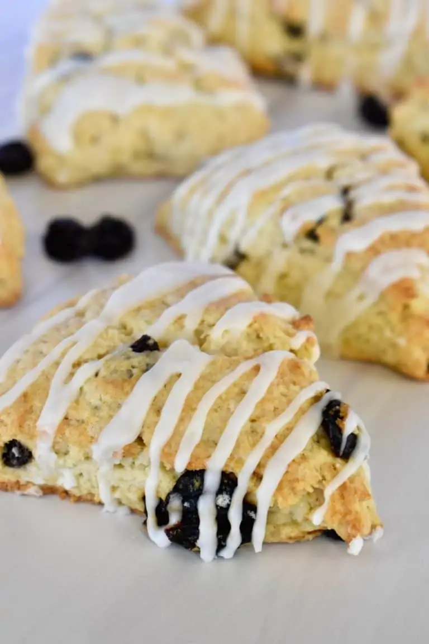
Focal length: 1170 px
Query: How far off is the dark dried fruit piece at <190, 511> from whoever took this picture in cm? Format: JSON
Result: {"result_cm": 23.4}
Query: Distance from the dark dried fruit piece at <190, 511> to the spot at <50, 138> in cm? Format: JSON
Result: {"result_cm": 13.9}
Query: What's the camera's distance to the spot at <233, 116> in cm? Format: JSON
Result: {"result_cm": 34.2}
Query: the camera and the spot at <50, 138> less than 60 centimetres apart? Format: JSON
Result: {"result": true}
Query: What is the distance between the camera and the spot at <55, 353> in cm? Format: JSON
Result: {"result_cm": 24.9}
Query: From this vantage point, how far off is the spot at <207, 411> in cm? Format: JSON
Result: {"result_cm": 23.7}
